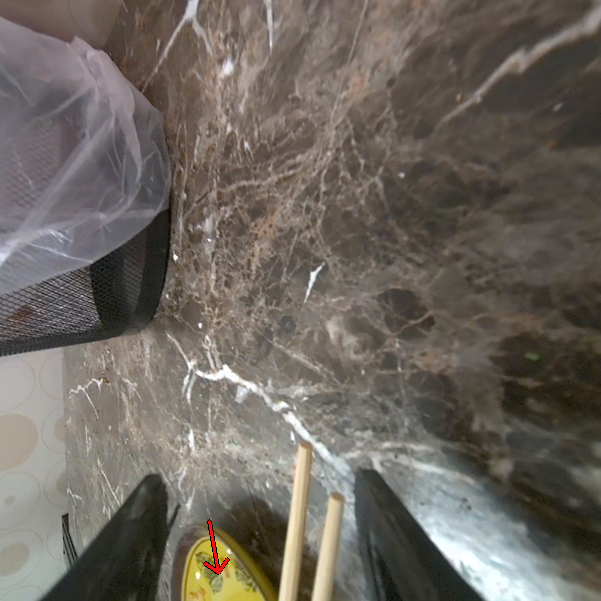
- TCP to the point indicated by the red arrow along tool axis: 41 mm
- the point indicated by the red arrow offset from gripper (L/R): Left 24 mm
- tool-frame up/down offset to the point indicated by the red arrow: Down 124 mm
